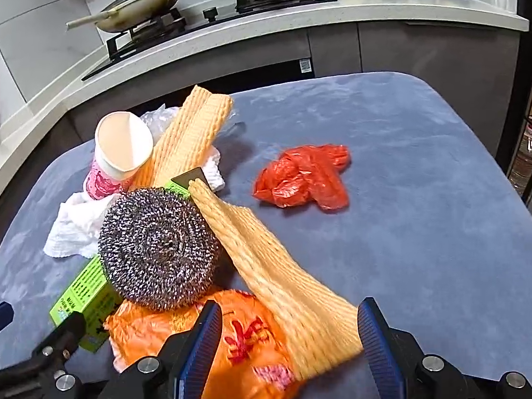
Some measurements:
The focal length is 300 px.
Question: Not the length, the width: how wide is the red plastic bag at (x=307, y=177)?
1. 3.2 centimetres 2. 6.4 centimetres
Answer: 2. 6.4 centimetres

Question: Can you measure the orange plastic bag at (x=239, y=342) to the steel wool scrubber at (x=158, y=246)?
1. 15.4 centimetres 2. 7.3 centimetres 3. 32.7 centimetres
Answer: 2. 7.3 centimetres

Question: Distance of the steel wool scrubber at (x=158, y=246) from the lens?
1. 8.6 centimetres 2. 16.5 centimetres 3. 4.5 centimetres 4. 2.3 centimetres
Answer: 2. 16.5 centimetres

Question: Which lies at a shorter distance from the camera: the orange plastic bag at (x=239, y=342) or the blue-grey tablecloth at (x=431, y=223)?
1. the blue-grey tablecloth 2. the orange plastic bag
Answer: 2. the orange plastic bag

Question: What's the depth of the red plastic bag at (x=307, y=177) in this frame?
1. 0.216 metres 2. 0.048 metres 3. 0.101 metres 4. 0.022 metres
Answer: 1. 0.216 metres

